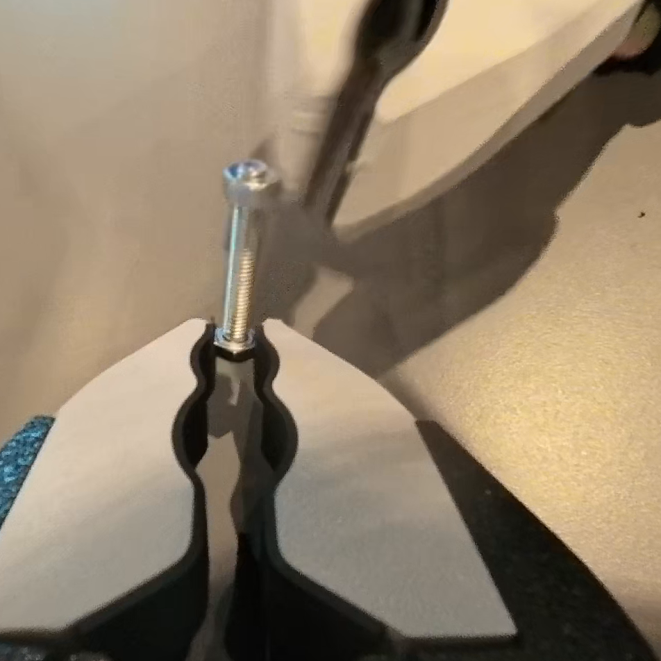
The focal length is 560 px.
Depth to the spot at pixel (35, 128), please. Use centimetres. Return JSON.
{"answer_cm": 20.9}
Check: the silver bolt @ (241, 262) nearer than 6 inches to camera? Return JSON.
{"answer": true}
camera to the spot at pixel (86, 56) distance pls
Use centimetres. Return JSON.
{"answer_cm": 22.5}
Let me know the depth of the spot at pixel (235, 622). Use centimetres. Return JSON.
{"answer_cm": 13.1}
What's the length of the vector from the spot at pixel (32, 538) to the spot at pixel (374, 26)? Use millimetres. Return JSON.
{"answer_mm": 102}
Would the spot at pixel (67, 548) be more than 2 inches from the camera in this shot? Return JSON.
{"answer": true}
